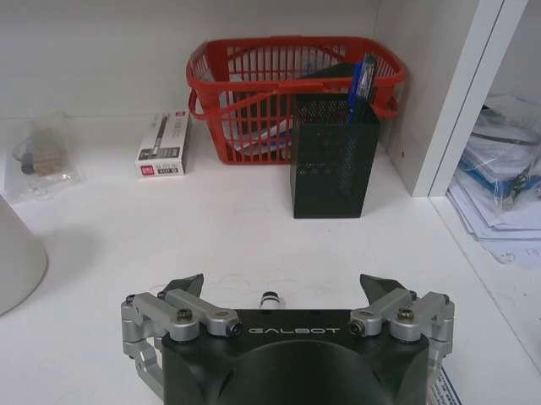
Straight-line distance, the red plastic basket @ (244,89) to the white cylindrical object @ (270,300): 8 inches.
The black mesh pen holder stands 4 inches high.
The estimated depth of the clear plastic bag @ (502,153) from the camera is 14 inches.
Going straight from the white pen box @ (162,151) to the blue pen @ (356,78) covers 10 inches.
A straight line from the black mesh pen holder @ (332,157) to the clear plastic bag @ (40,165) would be 14 inches long.
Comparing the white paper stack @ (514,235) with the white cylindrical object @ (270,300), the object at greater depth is the white paper stack.
